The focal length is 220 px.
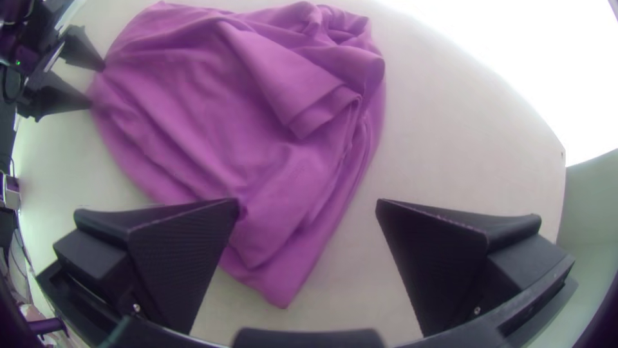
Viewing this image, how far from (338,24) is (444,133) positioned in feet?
0.43

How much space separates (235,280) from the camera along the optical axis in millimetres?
137

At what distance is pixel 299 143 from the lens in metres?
0.14

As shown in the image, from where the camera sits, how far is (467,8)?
0.22m

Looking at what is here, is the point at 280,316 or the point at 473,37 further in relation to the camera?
the point at 473,37

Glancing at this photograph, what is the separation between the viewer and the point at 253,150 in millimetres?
144

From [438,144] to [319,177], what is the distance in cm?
11.0

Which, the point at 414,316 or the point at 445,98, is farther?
the point at 445,98

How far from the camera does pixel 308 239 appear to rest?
0.13 m

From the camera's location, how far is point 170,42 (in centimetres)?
15.8

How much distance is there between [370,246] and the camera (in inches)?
5.71

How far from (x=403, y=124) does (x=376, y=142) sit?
3.0cm

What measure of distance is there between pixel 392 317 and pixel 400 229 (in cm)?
11.5

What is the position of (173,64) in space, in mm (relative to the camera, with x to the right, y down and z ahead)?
(-120, -73, 158)

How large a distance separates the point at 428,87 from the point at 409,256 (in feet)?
0.52

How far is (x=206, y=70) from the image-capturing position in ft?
0.50

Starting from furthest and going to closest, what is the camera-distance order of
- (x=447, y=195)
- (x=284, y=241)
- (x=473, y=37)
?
(x=473, y=37), (x=447, y=195), (x=284, y=241)

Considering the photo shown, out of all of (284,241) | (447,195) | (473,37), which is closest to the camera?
(284,241)

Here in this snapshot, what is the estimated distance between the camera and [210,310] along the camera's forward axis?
0.13m

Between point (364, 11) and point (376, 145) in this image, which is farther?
point (364, 11)

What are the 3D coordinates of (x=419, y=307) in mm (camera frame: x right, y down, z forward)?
(44, 64, 63)

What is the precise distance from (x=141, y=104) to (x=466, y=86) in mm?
312

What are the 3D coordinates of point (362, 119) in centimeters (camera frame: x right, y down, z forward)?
(3.7, -2.0, 15.3)
